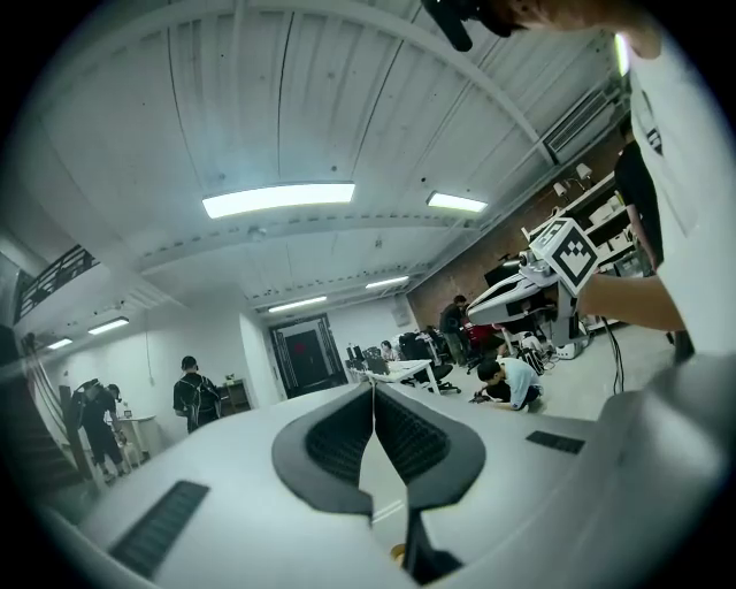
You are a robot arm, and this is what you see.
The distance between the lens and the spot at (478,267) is 3.90m.
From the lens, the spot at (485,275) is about 3.47m away.
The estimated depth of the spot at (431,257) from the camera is 4.88m.
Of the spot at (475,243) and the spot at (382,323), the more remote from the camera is the spot at (382,323).
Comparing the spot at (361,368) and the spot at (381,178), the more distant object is the spot at (361,368).
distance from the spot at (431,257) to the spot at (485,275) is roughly 1.75m
